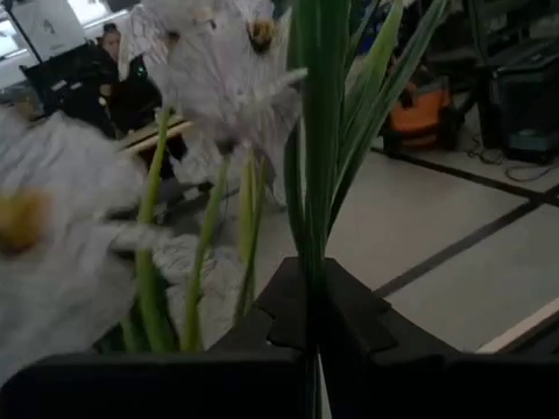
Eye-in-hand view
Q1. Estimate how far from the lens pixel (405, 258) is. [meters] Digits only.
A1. 1.87

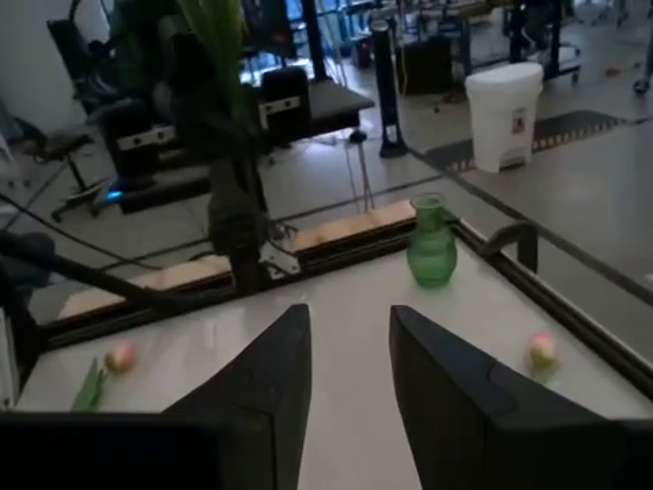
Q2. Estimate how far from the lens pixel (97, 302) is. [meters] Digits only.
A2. 0.78

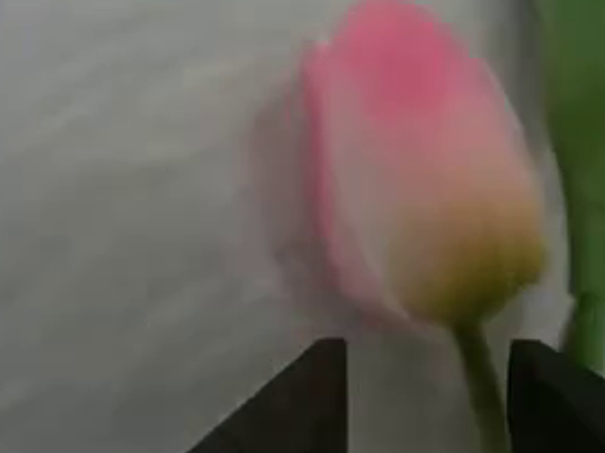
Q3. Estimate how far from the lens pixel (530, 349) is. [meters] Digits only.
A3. 0.10

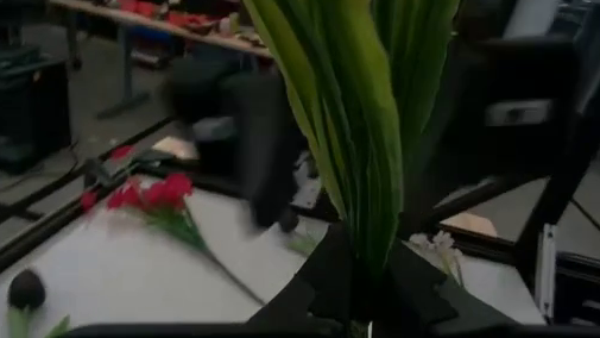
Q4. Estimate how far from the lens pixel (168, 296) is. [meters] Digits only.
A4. 0.48

